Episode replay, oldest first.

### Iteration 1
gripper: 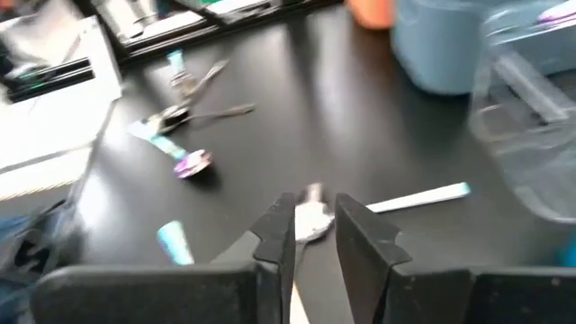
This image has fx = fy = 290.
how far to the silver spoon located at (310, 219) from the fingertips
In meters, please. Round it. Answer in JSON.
{"answer_m": 0.18}


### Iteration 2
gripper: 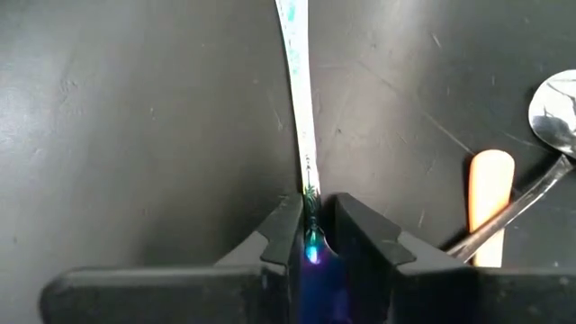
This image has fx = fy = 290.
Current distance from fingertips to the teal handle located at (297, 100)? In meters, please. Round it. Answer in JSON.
{"answer_m": 0.04}

